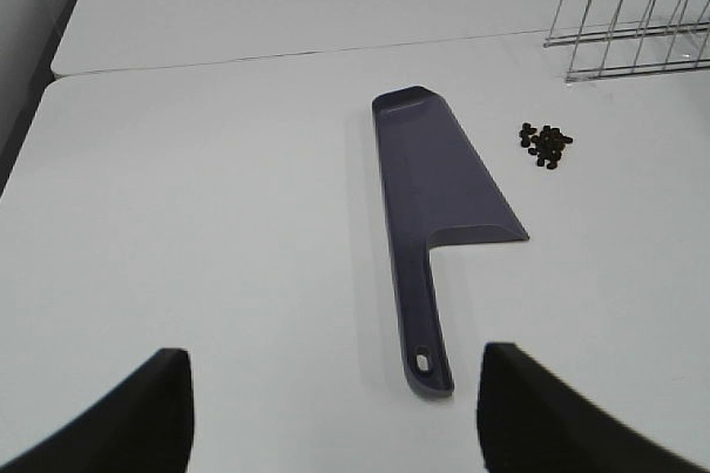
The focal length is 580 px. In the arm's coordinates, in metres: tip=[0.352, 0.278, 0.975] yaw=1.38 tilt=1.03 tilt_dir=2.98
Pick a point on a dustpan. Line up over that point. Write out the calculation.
Dustpan: at (443, 201)
Going straight down, the gripper lands: below the picture
Error right in the picture ≈ 0.080 m
Error up in the picture ≈ 0.239 m
Picture right, in the arm's axes = (cos(yaw), sin(yaw)) = (cos(1.38), sin(1.38)) = (0.190, 0.982)
Picture up, in the arm's axes = (-sin(yaw), cos(yaw)) = (-0.982, 0.190)
Move = error right × picture right + error up × picture up = 0.080 × (0.190, 0.982) + 0.239 × (-0.982, 0.190) = (-0.219, 0.124) m
Target = tip + move = (0.352, 0.278) + (-0.219, 0.124) = (0.133, 0.402) m
Length of the move = √((-0.219)² + 0.124²) = 0.252 m
Lined up before the move (within 0.02 m)? 0.252 ≥ 0.02, so no
